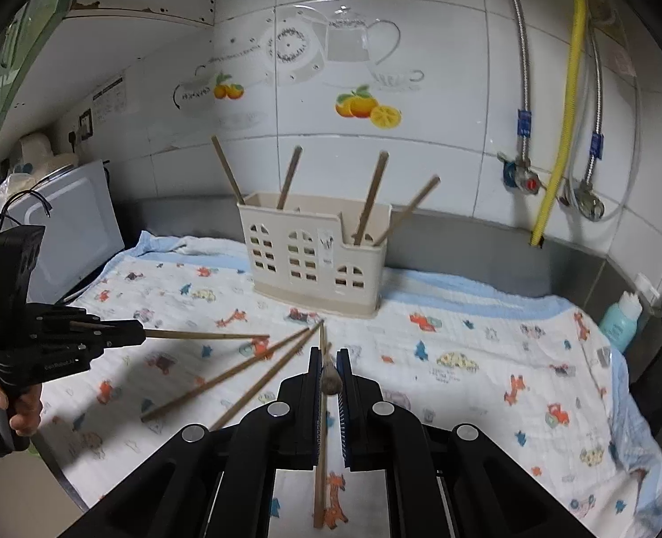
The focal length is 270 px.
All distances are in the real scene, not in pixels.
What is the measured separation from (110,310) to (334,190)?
44.9 cm

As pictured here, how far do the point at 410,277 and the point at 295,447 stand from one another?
0.40 metres

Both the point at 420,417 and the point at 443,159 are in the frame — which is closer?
the point at 420,417

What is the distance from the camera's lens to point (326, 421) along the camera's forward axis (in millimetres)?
235

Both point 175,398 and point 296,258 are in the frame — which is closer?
point 175,398

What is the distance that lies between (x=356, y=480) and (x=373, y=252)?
9.39 inches

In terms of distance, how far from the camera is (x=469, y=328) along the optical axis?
34.3cm

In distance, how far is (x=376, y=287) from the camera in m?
0.35

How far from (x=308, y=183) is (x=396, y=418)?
0.43 m

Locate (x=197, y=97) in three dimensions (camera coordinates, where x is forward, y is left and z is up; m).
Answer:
(0.401, 0.249, 0.331)

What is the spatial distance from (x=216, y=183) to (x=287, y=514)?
1.758ft

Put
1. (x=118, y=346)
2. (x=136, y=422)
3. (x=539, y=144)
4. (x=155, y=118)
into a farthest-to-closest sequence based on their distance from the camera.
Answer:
(x=155, y=118) → (x=539, y=144) → (x=136, y=422) → (x=118, y=346)

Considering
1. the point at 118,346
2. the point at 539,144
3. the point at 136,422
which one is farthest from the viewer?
the point at 539,144

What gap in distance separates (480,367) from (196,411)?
1.083 feet

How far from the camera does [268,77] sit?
36.5cm

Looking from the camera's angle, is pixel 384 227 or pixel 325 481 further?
pixel 384 227

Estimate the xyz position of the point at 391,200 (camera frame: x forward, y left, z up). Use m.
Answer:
(0.429, -0.098, 0.111)

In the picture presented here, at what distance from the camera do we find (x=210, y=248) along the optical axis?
50.0cm

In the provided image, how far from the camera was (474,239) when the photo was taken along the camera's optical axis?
1.292ft

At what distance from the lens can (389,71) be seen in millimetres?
322

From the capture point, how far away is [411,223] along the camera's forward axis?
1.349 feet

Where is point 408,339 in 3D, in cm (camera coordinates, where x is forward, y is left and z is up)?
(33.0, -9.9, -8.9)

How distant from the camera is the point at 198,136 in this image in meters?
0.45
